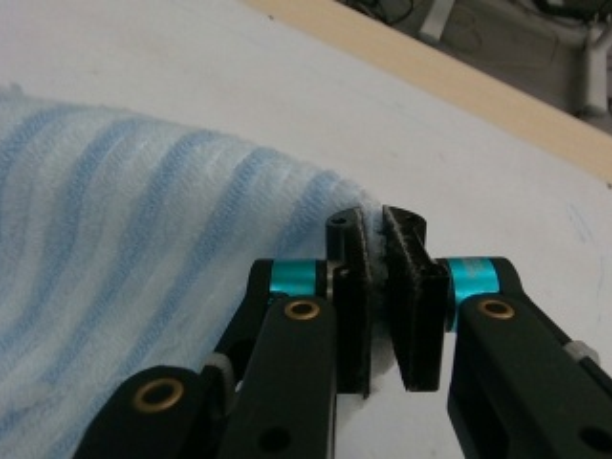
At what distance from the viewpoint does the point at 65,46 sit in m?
0.19

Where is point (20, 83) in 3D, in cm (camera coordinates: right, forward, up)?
(-11.7, 17.6, 6.0)

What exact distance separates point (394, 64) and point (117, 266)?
18.5cm

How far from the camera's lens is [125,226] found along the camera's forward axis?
102 mm

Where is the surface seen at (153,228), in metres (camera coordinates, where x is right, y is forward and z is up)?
(-0.037, 0.102, 0.000)

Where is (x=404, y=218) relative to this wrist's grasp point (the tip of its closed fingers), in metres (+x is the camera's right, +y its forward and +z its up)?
(0.008, -0.015, 0.009)

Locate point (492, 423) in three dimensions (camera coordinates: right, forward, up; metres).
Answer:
(0.029, 0.062, -0.030)

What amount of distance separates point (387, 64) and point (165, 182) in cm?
16.7

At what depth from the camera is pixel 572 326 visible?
156 mm

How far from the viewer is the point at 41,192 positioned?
101 mm

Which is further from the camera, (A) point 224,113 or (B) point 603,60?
(B) point 603,60

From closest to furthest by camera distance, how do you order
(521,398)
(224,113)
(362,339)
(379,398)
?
(521,398)
(362,339)
(379,398)
(224,113)

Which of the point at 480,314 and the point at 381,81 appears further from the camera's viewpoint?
the point at 381,81

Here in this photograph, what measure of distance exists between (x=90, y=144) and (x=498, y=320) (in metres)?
0.10

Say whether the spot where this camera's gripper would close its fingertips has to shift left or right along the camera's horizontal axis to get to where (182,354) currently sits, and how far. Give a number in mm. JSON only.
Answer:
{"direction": "left", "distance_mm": 43}

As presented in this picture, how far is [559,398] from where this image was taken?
0.161ft

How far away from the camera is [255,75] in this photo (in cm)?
20.2

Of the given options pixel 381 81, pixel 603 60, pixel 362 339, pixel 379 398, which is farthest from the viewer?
pixel 603 60

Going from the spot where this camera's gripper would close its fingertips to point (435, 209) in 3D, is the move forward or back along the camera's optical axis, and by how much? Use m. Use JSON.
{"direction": "forward", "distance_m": 0.065}

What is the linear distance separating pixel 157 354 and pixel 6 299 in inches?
1.58

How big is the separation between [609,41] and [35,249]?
1874 millimetres

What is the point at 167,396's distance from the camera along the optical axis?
2.12 inches

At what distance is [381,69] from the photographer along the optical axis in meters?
0.22

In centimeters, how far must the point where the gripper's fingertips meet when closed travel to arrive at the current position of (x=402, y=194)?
7.4

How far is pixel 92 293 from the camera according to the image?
0.338 ft

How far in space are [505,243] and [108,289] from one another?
150 millimetres

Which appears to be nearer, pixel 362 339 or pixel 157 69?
pixel 362 339
